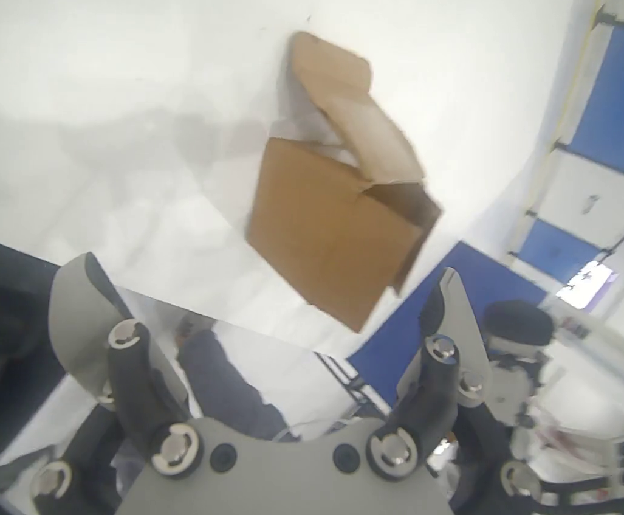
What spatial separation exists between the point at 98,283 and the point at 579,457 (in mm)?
8239

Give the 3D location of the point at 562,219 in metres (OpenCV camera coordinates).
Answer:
(3.264, -0.488, 3.865)

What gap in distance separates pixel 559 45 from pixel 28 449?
1.260 m

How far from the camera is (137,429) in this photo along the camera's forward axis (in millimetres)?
63

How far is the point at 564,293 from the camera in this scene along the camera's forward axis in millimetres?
4697

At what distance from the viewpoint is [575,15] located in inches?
76.82

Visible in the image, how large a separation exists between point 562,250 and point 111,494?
544.6cm

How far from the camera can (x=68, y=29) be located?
0.101 meters

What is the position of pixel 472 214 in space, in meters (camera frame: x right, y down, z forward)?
(0.319, -0.086, 0.598)

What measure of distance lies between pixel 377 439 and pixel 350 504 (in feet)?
0.044

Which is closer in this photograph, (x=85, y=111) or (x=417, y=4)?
(x=85, y=111)

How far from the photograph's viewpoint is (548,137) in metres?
3.052

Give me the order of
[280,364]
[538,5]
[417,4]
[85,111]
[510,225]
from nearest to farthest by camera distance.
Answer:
[85,111] < [417,4] < [538,5] < [280,364] < [510,225]

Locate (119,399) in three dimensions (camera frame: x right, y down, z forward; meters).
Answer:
(-0.048, 0.035, 0.067)

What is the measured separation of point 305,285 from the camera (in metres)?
0.194

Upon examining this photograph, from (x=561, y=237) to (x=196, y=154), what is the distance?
5.203 m

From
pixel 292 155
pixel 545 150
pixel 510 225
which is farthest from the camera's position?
pixel 510 225

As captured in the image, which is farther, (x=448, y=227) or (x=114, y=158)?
(x=448, y=227)

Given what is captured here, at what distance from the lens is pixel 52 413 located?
0.572 m

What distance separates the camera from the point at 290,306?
1.109 ft

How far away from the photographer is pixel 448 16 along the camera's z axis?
236 mm

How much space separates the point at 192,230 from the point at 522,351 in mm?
301

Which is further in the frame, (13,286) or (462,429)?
(13,286)
